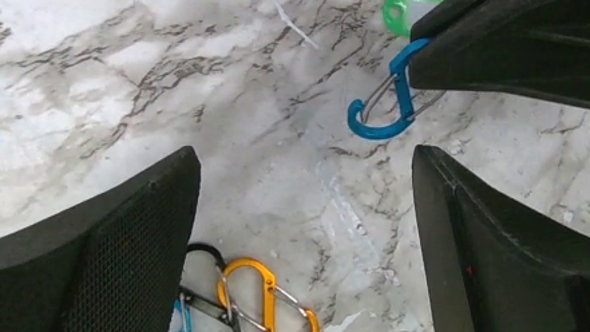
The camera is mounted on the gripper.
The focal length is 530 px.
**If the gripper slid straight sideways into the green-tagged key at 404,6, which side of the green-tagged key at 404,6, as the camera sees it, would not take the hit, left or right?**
right

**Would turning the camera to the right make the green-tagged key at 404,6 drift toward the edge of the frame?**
no

